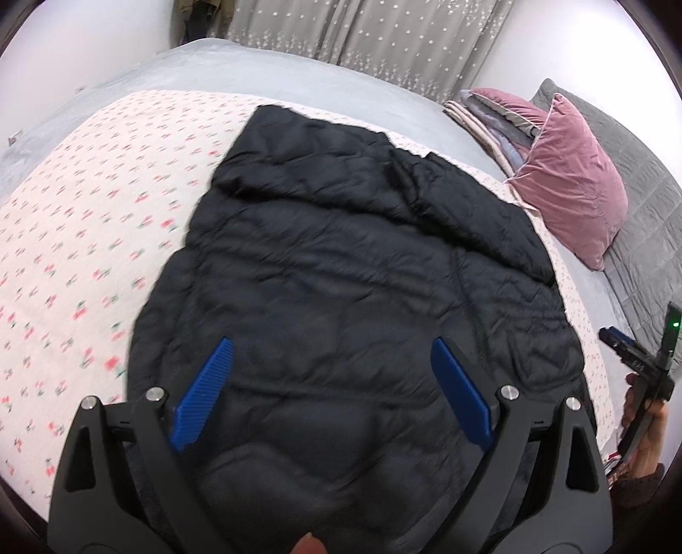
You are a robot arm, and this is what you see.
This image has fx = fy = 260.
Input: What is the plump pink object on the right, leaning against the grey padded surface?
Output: It is a pillow or cushion.
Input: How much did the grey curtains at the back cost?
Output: I can't tell the price of the curtains from the photo.
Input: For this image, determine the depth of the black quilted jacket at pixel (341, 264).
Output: 8.7 inches
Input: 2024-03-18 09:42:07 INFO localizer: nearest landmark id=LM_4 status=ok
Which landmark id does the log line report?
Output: The log line reports landmark id LM_4.
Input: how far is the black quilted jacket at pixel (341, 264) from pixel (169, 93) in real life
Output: 23.8 inches
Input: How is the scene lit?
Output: Brightly and fairly evenly.
